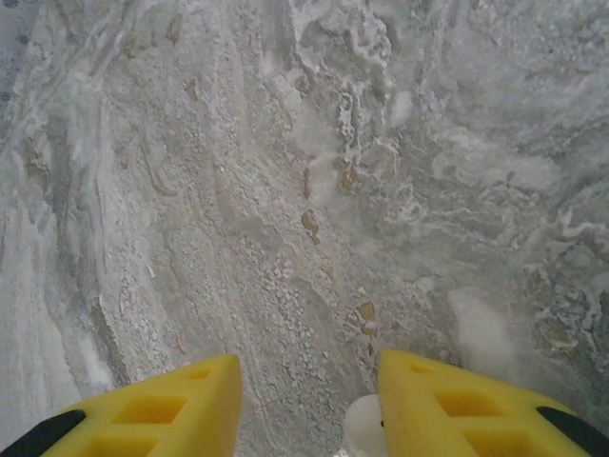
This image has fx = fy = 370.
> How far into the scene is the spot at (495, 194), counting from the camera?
9.1 cm.
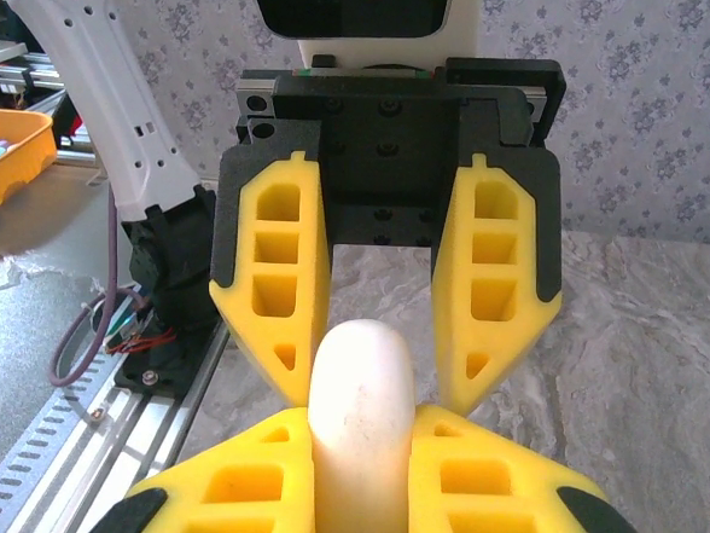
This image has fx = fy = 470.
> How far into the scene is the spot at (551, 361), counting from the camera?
48.9 cm.
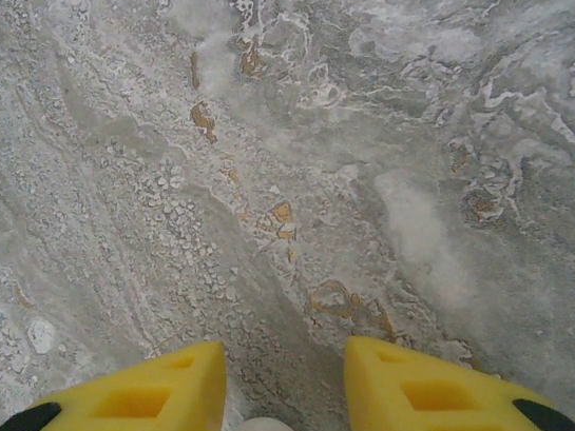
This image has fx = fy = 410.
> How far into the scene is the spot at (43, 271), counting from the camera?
12.5 cm.
